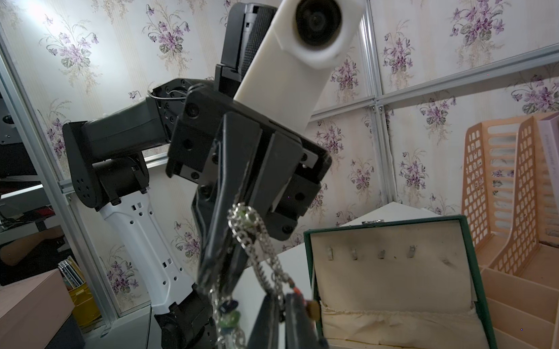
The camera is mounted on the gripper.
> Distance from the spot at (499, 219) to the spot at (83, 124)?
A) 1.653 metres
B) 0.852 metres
B
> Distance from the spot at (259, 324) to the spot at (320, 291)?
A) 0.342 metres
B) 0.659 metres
A
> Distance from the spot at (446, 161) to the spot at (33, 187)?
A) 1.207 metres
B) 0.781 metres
A
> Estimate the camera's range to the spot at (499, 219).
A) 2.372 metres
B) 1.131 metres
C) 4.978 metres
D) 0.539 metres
D
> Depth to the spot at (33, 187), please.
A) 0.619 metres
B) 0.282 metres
A
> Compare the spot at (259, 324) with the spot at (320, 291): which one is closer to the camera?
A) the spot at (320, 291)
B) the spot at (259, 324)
B
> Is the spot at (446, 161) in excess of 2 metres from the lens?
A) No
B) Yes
A
